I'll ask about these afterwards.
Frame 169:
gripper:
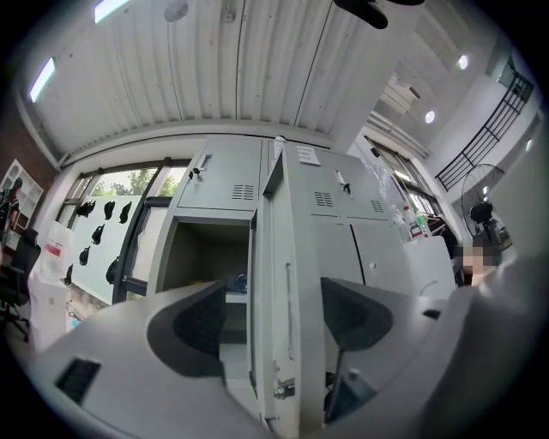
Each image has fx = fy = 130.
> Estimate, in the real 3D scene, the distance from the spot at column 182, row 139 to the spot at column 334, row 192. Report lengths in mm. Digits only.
1623
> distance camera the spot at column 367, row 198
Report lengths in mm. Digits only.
503
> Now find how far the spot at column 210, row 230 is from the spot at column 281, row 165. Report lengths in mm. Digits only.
398
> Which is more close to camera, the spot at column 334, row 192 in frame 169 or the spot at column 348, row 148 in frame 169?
spot at column 334, row 192 in frame 169
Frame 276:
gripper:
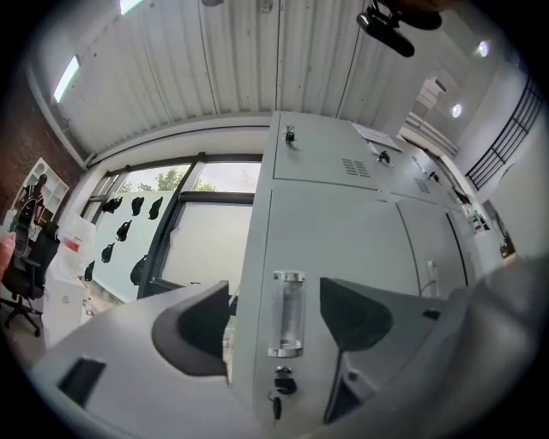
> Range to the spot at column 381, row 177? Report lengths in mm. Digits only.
272
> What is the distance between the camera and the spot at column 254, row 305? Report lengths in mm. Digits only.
146
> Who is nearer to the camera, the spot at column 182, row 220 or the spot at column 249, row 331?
spot at column 249, row 331
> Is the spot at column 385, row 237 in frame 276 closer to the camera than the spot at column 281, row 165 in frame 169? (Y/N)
N
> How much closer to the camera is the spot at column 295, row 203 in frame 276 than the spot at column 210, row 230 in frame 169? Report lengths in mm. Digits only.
224
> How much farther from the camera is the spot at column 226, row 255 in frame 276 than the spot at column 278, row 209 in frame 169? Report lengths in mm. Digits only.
711
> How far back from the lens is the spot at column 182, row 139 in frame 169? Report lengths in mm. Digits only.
1123
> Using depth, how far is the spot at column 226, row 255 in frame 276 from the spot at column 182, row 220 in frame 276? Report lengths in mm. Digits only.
539
